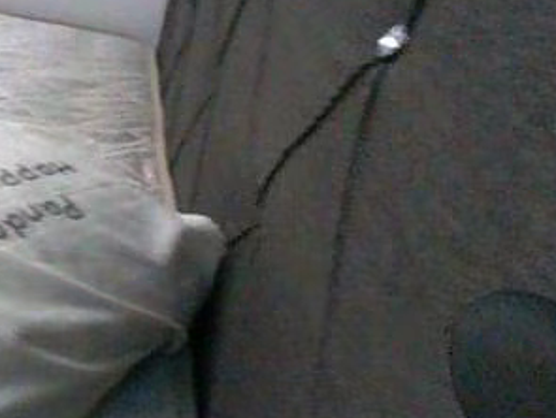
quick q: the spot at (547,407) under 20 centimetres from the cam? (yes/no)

yes

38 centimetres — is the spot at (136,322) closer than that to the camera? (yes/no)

no

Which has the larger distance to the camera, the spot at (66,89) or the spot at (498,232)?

spot at (66,89)

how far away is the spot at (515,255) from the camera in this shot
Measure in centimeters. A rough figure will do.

24

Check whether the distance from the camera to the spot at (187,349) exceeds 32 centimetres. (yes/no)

yes

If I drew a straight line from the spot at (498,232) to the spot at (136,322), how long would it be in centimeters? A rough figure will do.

30

